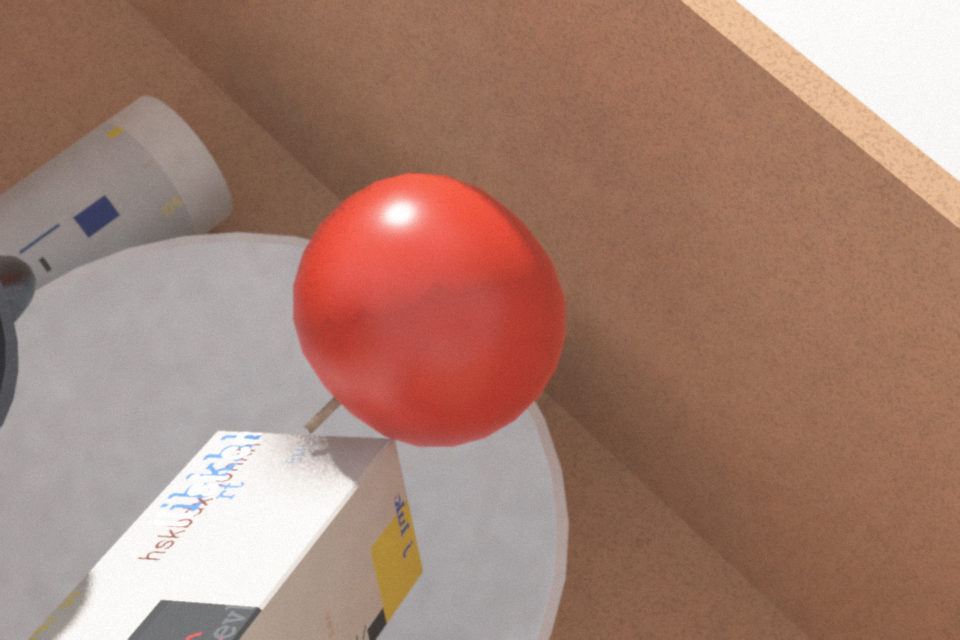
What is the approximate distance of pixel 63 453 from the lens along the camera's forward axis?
25.63 inches

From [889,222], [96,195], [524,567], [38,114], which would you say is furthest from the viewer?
[38,114]

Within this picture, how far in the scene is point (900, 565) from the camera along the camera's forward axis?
57.1 centimetres

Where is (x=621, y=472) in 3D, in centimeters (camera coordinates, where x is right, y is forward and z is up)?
(4.2, 66.9, -4.6)

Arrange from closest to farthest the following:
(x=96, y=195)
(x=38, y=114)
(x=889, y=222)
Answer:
(x=889, y=222) < (x=96, y=195) < (x=38, y=114)

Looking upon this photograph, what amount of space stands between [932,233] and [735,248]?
76 millimetres

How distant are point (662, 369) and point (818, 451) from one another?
0.058m

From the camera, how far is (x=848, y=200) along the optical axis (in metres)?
0.483

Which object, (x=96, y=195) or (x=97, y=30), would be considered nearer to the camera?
(x=96, y=195)

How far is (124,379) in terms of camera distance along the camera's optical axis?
2.159ft

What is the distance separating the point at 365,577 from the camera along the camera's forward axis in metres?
0.521

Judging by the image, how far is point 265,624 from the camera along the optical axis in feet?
1.566

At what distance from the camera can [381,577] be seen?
0.529m

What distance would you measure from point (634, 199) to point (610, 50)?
0.050m

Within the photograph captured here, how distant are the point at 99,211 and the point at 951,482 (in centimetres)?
27.0

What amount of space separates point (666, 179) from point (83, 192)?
0.202 meters

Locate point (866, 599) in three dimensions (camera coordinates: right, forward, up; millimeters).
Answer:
(104, 599, -75)

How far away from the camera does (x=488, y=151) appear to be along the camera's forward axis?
1.993ft

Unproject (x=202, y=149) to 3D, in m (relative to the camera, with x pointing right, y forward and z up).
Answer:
(-0.084, 0.673, 0.051)

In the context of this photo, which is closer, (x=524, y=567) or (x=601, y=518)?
(x=524, y=567)

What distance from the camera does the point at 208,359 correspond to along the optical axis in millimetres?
663

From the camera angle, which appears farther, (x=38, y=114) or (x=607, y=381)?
(x=38, y=114)

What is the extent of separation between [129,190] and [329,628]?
20.4 centimetres
